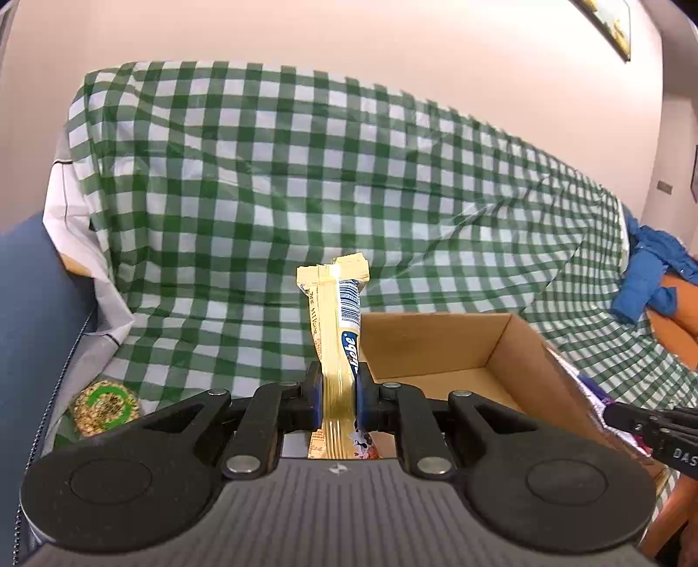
How far from the point at (x=439, y=193) is the point at (x=137, y=268), in millimeters? No need to be exact.
575
How far back from the lens is the yellow snack bar at (x=336, y=323), in millimeters? No need to be exact.
147
Along the viewing direction, how far away is the round green-marked snack at (x=106, y=407), in millimeters? No need to be exact.
264
How far into the scene is the open cardboard box at (x=441, y=345), counting from the camera, in millimeters? No need to be exact.
418
The point at (x=517, y=133) vs the point at (x=306, y=169): is the first one farther from the camera? True or false?
True
